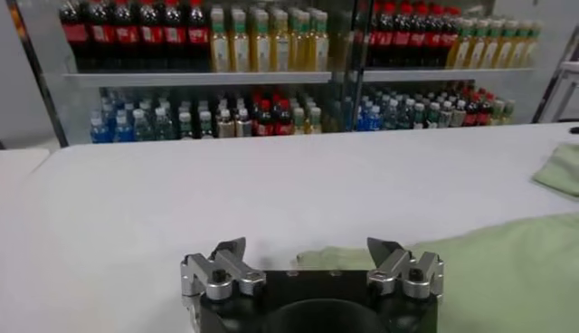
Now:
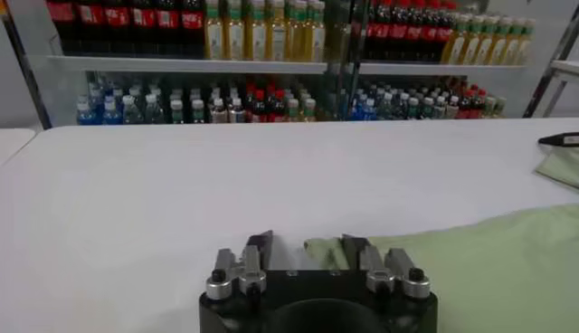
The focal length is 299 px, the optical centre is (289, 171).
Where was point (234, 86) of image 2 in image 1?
[241, 97]
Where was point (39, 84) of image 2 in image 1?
[55, 101]
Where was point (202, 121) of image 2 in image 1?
[209, 132]
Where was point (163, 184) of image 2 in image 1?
[166, 198]
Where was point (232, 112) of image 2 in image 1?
[239, 123]
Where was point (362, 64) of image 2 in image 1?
[366, 72]
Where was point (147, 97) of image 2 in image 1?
[157, 110]
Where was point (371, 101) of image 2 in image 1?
[376, 108]
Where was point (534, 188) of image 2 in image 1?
[531, 195]
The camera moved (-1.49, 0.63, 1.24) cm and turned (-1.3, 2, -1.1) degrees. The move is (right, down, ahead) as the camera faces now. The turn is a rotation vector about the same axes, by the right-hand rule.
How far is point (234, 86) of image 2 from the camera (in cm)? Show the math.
Match in image 1: (241, 97)
Lens distortion: small
Without the rotation = (241, 97) rotated by (1.3, -2, 1.1) degrees = (231, 88)
Disparity in x = 231 − 234 = -3 px, too small to triangulate
Estimated depth ≈ 124.8 cm
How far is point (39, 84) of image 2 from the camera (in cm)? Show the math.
Match in image 1: (55, 101)
Lens distortion: small
Without the rotation = (55, 101) rotated by (1.3, -2, 1.1) degrees = (38, 87)
Disparity in y = 87 − 84 = 3 px, too small to triangulate
Estimated depth ≈ 86.9 cm
